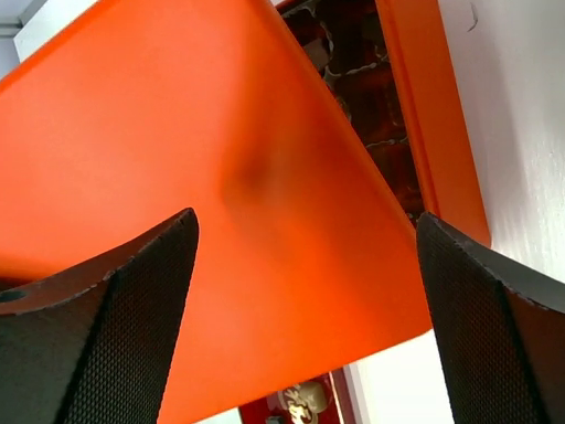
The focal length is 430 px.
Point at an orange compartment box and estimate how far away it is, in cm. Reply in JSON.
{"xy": [178, 97], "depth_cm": 14.6}
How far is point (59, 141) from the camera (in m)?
0.159
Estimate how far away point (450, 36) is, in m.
0.241
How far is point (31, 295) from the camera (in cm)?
7.7
